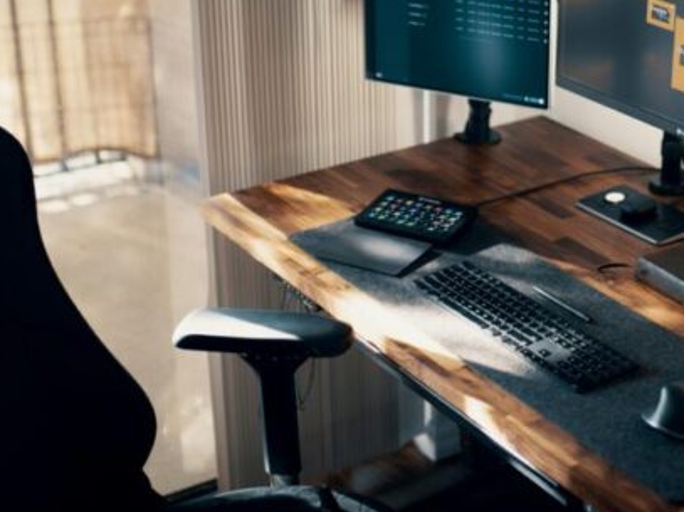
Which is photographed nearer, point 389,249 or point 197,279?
point 389,249

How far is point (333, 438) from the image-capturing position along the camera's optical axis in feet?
11.1

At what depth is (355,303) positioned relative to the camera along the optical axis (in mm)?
2415

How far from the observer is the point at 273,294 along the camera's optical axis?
3.13m

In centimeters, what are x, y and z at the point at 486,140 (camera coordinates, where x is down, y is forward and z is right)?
(-23, 300, 28)

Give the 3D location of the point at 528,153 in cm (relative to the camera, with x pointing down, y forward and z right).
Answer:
(-20, 297, 36)

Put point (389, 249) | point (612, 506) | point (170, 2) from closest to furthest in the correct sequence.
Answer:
point (612, 506)
point (389, 249)
point (170, 2)

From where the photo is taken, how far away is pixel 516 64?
279 cm

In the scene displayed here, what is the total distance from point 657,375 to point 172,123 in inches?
51.6

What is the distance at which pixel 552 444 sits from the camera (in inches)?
79.9

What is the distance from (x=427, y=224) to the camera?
2610 mm

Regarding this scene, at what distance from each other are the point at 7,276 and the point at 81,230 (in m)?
1.11

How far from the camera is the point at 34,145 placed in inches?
121

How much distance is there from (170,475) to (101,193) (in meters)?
0.63

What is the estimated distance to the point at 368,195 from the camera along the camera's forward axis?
2799 millimetres

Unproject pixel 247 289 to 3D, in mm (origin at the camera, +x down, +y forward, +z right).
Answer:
(66, 3105, -184)

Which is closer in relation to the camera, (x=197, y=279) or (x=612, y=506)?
(x=612, y=506)

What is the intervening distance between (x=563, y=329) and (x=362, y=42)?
101cm

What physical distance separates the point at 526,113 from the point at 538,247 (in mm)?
776

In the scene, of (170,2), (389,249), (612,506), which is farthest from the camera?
(170,2)

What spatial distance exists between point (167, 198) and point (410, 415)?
0.75 m

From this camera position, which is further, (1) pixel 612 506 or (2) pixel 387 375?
(2) pixel 387 375

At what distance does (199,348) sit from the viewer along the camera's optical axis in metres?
2.23
